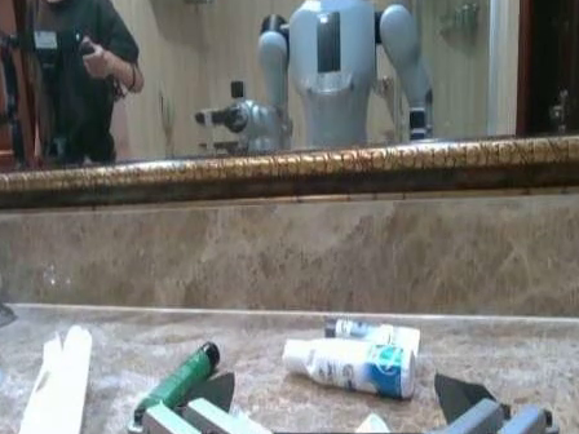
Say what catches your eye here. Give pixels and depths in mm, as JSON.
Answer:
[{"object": "strip", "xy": [47, 416], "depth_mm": 381}]

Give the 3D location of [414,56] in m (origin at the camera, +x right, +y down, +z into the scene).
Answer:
(0.401, -0.385, 1.355)

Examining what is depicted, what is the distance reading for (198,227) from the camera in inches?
25.64

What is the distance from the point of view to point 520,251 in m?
0.519

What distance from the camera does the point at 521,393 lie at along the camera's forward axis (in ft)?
1.277

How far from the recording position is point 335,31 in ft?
4.359

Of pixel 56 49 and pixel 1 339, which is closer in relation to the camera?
pixel 1 339

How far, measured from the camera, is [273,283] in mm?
623

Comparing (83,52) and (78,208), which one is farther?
(83,52)

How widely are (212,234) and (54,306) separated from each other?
31.5 cm

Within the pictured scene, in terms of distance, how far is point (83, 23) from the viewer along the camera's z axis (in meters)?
1.747

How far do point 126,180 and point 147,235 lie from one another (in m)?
0.071

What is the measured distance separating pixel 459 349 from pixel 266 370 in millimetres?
226

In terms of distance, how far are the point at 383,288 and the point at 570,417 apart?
0.860 feet

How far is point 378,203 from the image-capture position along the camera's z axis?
22.39 inches

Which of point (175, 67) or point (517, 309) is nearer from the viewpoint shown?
point (517, 309)

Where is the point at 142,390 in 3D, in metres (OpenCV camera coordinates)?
(-0.163, 0.146, 0.473)

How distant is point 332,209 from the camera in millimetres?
588
